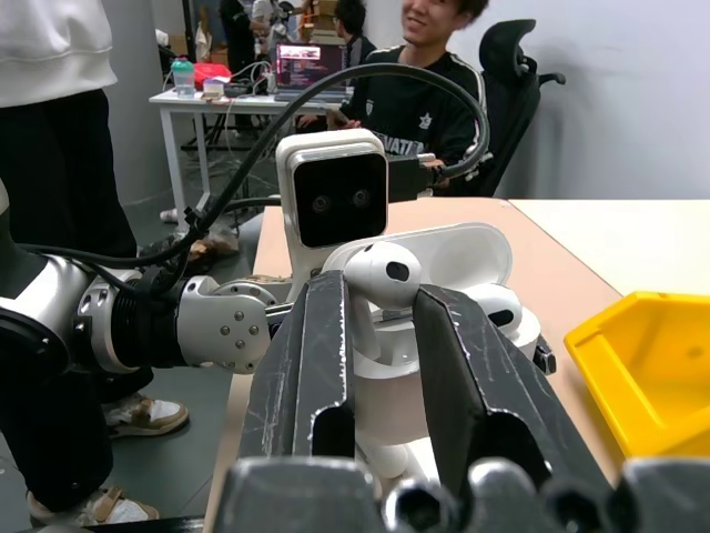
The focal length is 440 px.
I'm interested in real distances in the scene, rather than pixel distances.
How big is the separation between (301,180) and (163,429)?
1.068 m

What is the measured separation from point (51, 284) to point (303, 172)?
16.9 cm

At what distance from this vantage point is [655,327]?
31.1 cm

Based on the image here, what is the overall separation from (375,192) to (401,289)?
0.106 meters

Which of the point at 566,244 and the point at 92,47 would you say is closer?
the point at 566,244

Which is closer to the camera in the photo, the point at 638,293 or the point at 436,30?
the point at 638,293

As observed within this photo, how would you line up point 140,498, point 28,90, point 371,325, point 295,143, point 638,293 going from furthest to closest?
1. point 140,498
2. point 28,90
3. point 638,293
4. point 295,143
5. point 371,325

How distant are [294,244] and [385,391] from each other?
9.9 cm

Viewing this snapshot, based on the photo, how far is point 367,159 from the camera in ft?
0.605

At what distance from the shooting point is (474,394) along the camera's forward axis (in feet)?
0.205

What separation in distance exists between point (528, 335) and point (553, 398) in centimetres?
6.5

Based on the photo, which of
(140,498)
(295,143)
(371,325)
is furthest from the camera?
(140,498)

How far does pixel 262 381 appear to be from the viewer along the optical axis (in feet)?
0.212

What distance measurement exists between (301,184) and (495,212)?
0.550 meters

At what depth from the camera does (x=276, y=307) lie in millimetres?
252

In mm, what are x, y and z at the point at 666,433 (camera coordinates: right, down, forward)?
(168, 90, 228)

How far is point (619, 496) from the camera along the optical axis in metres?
0.047

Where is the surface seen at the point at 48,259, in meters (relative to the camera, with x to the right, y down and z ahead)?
(-0.175, -0.003, 0.252)

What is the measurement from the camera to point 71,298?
25.0 cm

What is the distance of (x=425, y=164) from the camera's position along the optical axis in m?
0.209

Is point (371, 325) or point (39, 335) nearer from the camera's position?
point (371, 325)

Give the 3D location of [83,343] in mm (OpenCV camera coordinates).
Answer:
(-151, 46, 247)

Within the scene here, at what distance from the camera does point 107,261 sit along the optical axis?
25.9 cm
